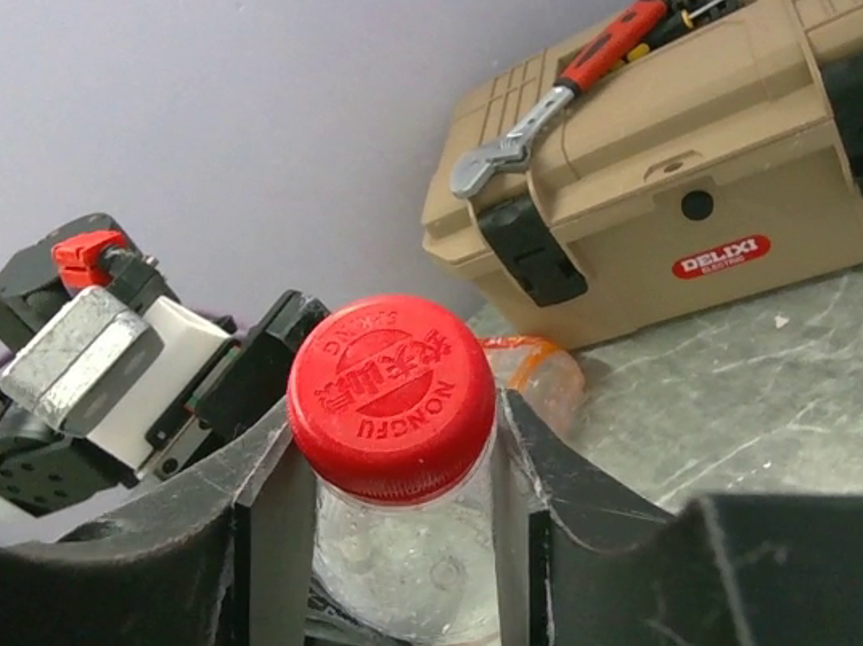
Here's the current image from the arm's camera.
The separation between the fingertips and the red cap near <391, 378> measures 4cm.
